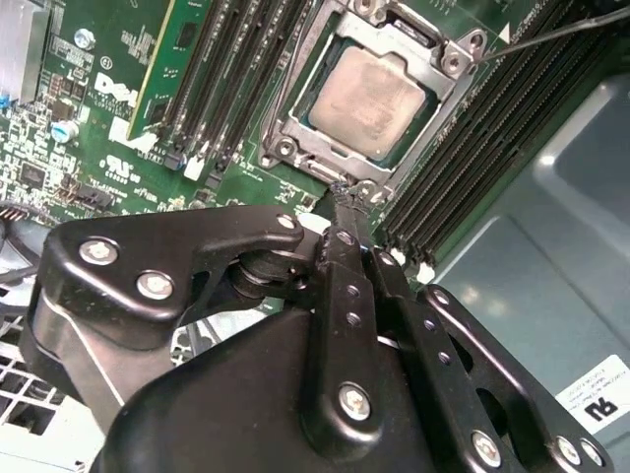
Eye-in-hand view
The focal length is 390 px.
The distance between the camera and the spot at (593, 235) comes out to 154 mm.
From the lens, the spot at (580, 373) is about 136 mm away.
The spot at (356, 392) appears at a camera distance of 64 mm.
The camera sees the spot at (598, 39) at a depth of 168 mm.
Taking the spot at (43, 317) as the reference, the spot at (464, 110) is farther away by 116 mm.
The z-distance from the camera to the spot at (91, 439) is 187 mm.
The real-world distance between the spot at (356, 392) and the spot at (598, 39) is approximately 192 mm.
